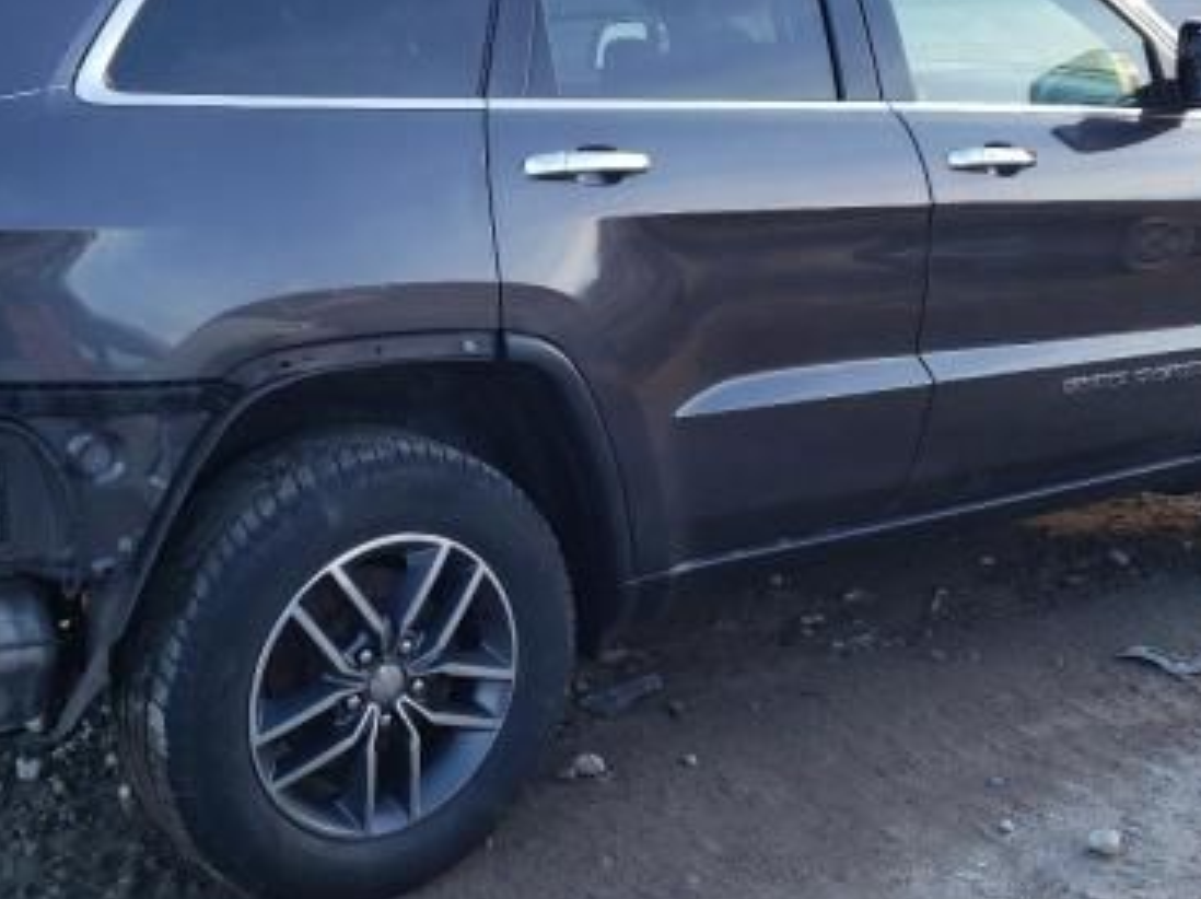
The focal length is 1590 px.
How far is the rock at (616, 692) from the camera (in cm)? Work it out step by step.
Edges: (580, 710), (664, 683)
True size ≈ 21.7 cm
Size in the image = √((664 − 580)² + (710 − 683)²) = 88 px
Depth = focal length × true size ÷ size in the image = 1590 × 21.7 ÷ 88 = 392.1 cm
